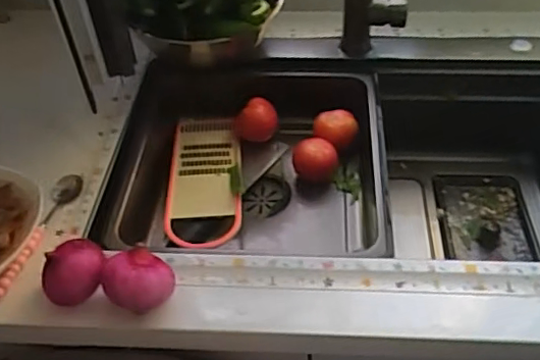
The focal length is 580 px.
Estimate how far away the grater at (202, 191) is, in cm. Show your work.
Endpoints: (203, 119), (202, 248)
Physical size ≈ 19.2 cm
Size in the image = √((203 − 202)² + (248 − 119)²) = 129 px
Distance from the camera = focal length × physical size ÷ size in the image = 580 × 19.2 ÷ 129 = 86.3 cm
